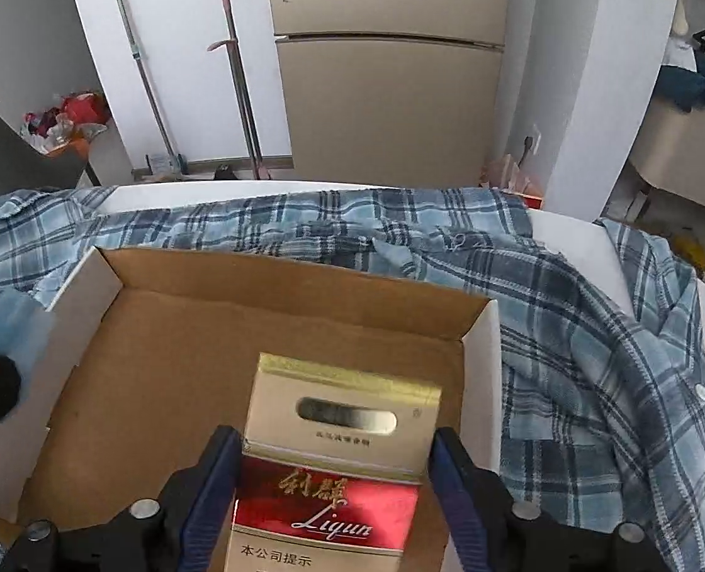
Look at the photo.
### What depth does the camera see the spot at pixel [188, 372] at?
about 0.197 m

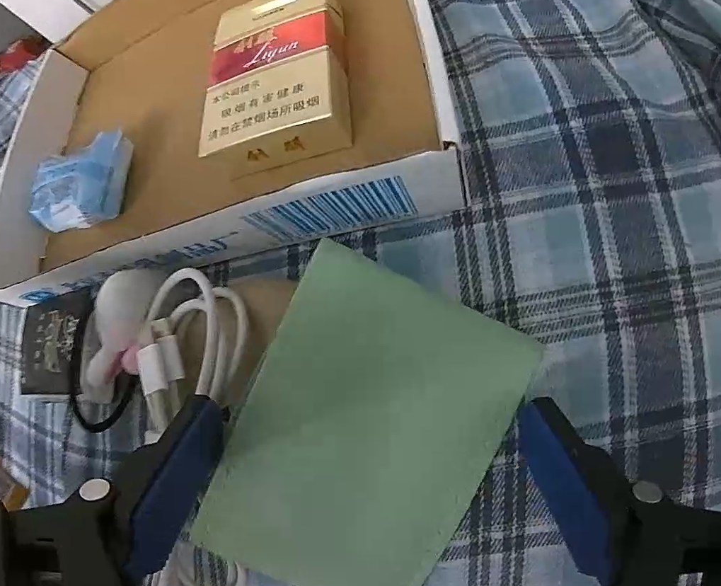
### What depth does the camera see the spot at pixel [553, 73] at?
about 0.137 m

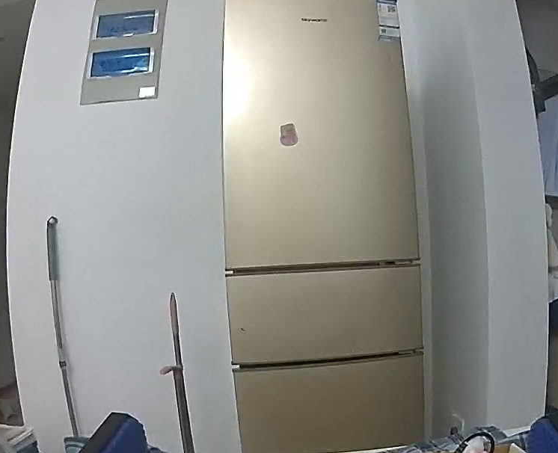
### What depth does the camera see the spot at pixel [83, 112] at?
about 1.714 m

